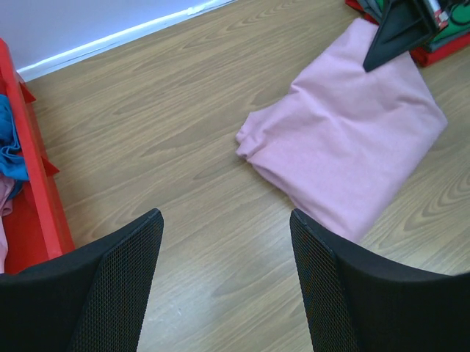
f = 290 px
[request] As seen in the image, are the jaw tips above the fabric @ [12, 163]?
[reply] no
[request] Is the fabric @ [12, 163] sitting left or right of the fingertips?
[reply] left
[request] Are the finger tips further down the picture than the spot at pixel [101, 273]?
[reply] no
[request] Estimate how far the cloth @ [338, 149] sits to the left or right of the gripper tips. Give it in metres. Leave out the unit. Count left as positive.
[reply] -0.144
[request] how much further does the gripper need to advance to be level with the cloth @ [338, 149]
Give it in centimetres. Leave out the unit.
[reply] 19.8
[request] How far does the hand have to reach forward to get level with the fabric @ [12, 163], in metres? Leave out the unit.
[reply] 0.163
